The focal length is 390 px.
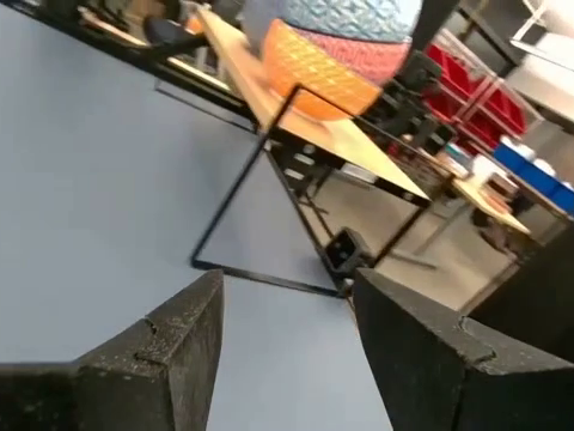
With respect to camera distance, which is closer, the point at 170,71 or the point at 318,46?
the point at 318,46

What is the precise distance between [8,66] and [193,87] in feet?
1.308

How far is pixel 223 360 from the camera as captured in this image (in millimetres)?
282

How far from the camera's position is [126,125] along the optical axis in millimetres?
437

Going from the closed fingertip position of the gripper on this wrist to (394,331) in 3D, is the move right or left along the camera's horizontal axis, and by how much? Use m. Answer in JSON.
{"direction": "right", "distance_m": 0.022}

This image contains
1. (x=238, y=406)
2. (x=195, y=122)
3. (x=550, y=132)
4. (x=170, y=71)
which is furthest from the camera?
(x=550, y=132)

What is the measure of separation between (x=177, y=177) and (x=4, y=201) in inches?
7.61

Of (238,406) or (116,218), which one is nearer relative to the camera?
(238,406)

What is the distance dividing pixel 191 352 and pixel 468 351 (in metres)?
0.047

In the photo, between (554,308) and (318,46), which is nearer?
(318,46)

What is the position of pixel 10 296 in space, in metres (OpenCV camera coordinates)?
(-0.160, 0.047, 0.208)

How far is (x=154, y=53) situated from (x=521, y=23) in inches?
160.40

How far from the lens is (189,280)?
1.057 ft

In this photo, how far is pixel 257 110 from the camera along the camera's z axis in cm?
32.2

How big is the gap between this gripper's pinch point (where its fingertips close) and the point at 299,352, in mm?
262

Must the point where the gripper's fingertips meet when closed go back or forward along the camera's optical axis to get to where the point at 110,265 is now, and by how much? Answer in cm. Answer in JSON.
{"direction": "forward", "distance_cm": 16.3}

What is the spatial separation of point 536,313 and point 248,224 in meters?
1.285

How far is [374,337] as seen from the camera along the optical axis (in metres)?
0.093

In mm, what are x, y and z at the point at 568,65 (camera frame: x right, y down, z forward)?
(2421, -1297, 3552)

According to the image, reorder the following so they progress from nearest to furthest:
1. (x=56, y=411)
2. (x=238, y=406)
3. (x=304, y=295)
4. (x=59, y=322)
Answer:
(x=56, y=411) < (x=59, y=322) < (x=238, y=406) < (x=304, y=295)

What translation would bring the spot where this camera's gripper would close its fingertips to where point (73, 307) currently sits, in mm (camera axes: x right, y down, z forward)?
(-134, 37, 120)

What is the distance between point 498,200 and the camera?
8.194ft

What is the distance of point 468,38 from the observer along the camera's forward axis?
382.4 centimetres

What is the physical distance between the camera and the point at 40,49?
43.8 centimetres

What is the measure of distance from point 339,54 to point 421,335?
0.286 metres

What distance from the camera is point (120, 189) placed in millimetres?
343

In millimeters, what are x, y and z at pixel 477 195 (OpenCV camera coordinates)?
(1088, -113, 2317)
